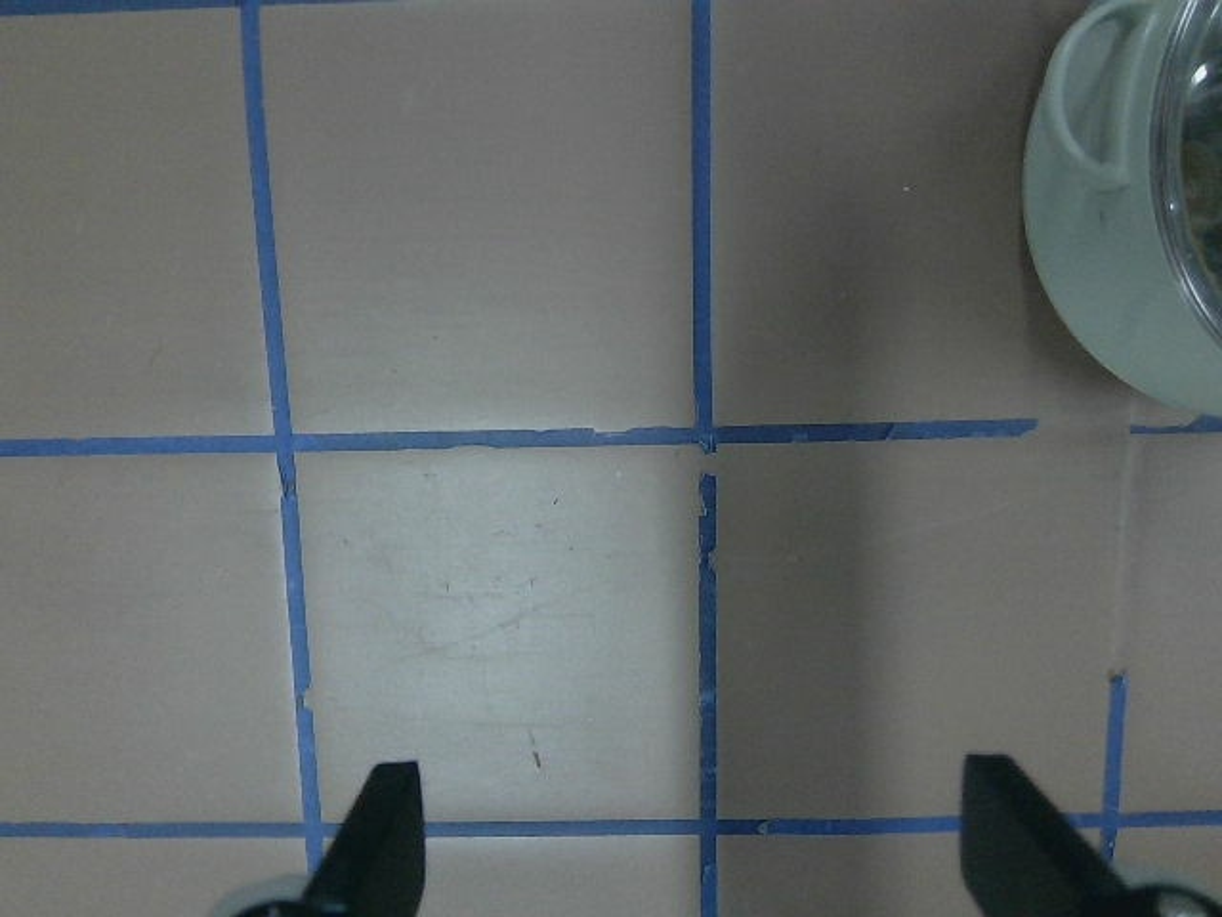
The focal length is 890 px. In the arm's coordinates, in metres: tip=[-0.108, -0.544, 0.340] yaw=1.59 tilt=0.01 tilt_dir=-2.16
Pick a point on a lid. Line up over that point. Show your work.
Lid: pixel (1186, 151)
Where the gripper would land: (649, 499)
Offset right in the picture ≈ 0.223 m
Offset up in the picture ≈ 0.158 m
Picture right, in the arm's axes = (cos(yaw), sin(yaw)) = (cos(1.59), sin(1.59)) = (-0.019, 1.000)
Picture up, in the arm's axes = (-sin(yaw), cos(yaw)) = (-1.000, -0.019)
Move = offset right · picture right + offset up · picture up = 0.223 · (-0.019, 1.000) + 0.158 · (-1.000, -0.019) = (-0.162, 0.220) m
Target = tip + move = (-0.108, -0.544) + (-0.162, 0.220) = (-0.270, -0.324) m
Distance to move = √((-0.162)² + 0.220²) = 0.273 m
Lined up already (within 0.02 m)? 0.273 ≥ 0.02, so no
